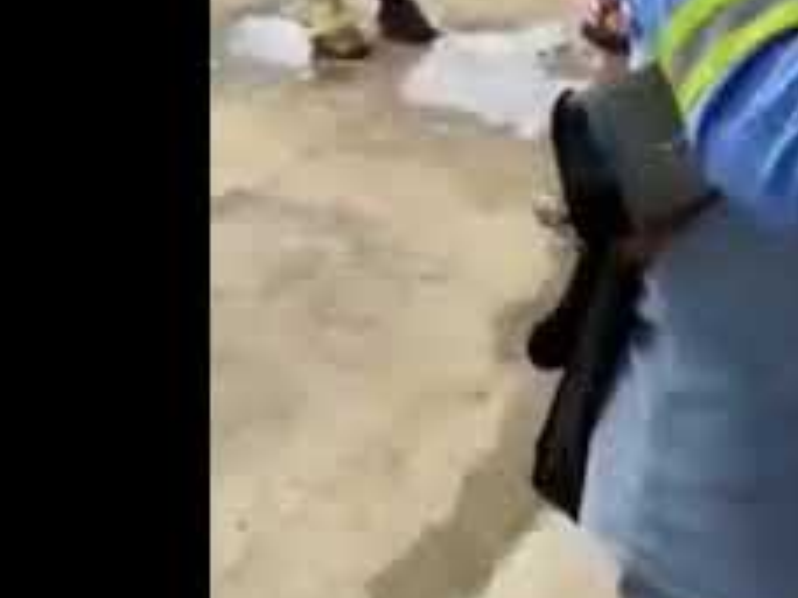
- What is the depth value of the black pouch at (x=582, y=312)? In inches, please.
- The black pouch at (x=582, y=312) sits about 98in away.
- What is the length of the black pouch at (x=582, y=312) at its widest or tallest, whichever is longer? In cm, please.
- 28cm or so.
